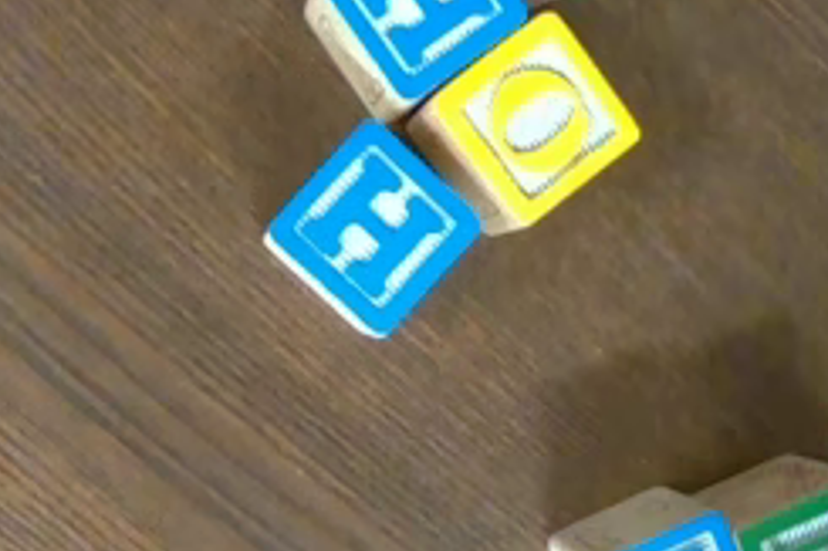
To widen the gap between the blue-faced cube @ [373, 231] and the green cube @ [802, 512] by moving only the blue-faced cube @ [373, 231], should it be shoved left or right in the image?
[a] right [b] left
b
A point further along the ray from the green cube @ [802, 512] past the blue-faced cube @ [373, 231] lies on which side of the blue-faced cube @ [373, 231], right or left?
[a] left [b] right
a
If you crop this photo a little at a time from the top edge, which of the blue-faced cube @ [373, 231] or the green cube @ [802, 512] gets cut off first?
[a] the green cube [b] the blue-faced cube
b
